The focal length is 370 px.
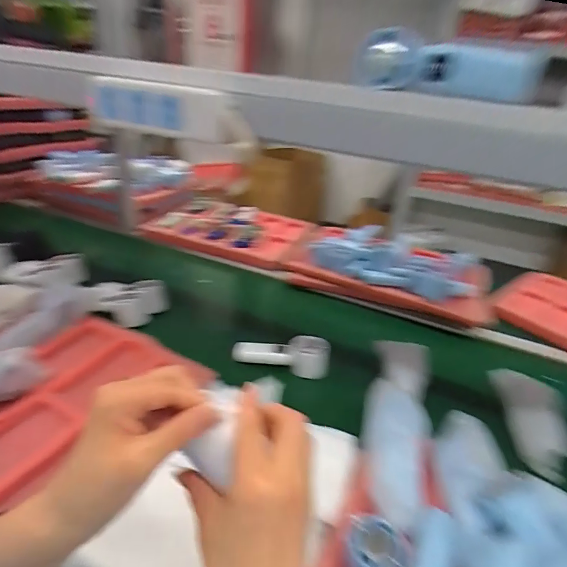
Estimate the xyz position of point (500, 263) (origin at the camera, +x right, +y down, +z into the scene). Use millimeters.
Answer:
(1282, -117, 2195)

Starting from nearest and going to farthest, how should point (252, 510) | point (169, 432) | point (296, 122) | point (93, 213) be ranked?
point (252, 510) → point (169, 432) → point (296, 122) → point (93, 213)

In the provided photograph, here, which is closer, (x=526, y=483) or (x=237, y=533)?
(x=237, y=533)

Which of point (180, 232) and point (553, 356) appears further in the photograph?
point (180, 232)

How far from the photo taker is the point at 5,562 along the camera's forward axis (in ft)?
0.812

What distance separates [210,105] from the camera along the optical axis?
0.407m

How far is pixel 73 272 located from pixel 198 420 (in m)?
0.693

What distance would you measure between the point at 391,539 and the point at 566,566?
153mm

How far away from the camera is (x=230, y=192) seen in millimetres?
2649

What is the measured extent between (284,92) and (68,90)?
0.295m

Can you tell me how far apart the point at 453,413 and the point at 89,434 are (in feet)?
1.427

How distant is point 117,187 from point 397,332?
34.43 inches

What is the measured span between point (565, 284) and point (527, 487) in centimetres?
75.0

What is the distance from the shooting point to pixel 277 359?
66.6cm

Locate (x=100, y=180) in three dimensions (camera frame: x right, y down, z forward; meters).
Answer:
(-0.555, -0.311, 1.124)

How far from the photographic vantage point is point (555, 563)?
339mm

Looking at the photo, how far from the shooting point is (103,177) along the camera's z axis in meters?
1.147

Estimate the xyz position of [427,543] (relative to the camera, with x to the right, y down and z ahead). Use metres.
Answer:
(0.151, 0.272, 0.389)

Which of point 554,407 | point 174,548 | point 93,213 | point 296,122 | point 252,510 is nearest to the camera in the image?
point 252,510

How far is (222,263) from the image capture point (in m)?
1.027

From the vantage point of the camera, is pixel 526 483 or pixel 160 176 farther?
pixel 160 176

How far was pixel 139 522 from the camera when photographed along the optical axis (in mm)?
398

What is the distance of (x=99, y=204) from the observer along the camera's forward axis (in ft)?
3.726
